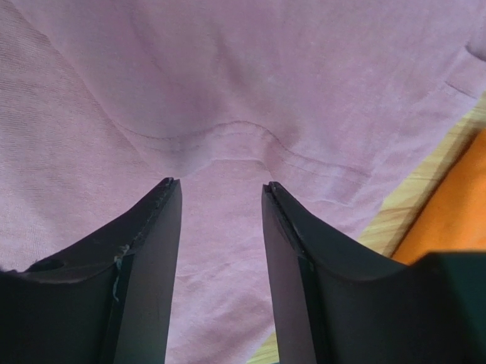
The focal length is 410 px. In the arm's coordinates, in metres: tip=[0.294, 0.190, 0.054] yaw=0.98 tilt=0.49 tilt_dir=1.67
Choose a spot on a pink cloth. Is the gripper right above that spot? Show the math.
Pink cloth: at (76, 57)
Spot straight below the gripper: (185, 135)
Error right in the image ≈ -0.038 m
Error up in the image ≈ 0.043 m
Image right, in the arm's axes = (cos(yaw), sin(yaw)) = (cos(0.98), sin(0.98)) = (0.557, 0.830)
Image up, in the arm's axes = (-sin(yaw), cos(yaw)) = (-0.830, 0.557)
Move = error right × image right + error up × image up = -0.038 × (0.557, 0.830) + 0.043 × (-0.830, 0.557) = (-0.057, -0.008) m
New position = tip + move = (0.294, 0.190) + (-0.057, -0.008) = (0.237, 0.182) m
Distance to move = √((-0.057)² + (-0.008)²) = 0.058 m
Lined up (within 0.02 m)? 0.058 ≥ 0.02, so no
